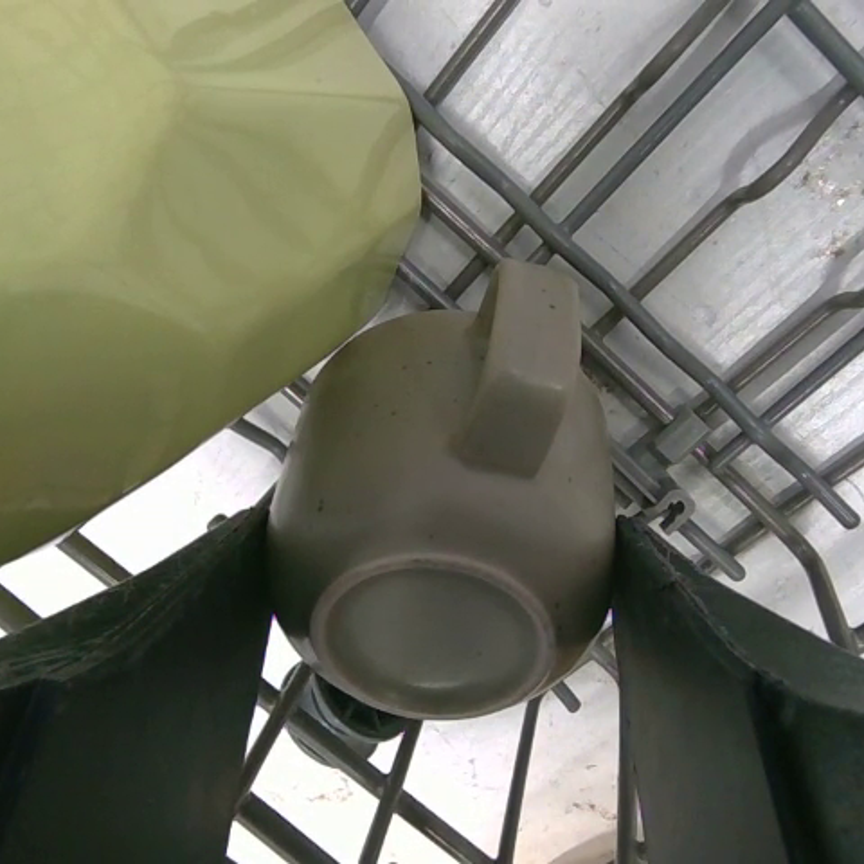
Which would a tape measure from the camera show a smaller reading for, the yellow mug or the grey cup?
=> The yellow mug
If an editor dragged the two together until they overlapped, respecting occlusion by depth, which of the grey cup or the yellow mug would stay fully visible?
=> The yellow mug
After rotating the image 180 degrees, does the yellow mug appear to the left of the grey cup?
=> No
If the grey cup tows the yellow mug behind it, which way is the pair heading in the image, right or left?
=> Right
